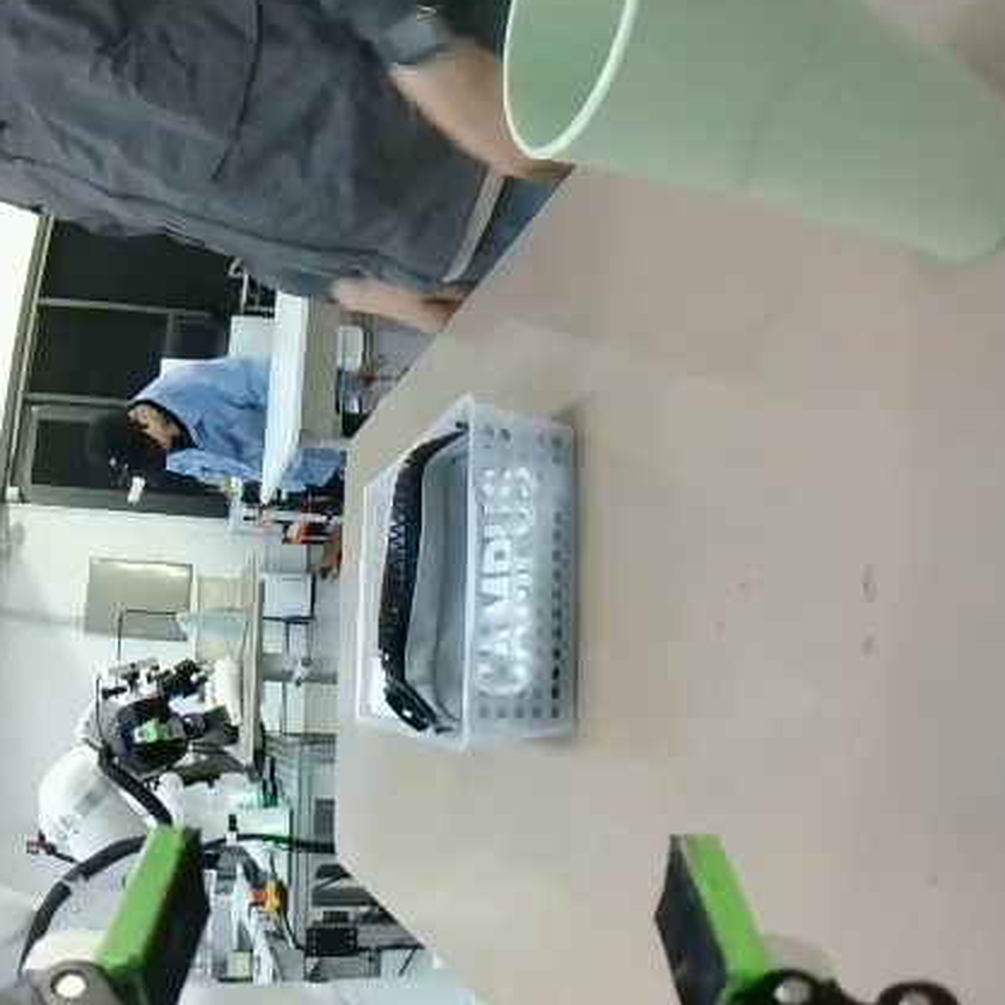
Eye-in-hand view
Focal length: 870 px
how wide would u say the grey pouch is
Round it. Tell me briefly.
The grey pouch is roughly 5 centimetres across.
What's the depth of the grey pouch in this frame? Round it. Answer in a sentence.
The distance between the lens and the grey pouch is 55 centimetres.
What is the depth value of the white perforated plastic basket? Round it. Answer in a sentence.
The distance from the camera to the white perforated plastic basket comes out to 52 centimetres.
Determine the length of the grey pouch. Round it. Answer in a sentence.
The longest side of the grey pouch is approximately 18 centimetres.
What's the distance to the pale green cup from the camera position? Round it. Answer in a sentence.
The pale green cup has a depth from the camera of 18 centimetres.
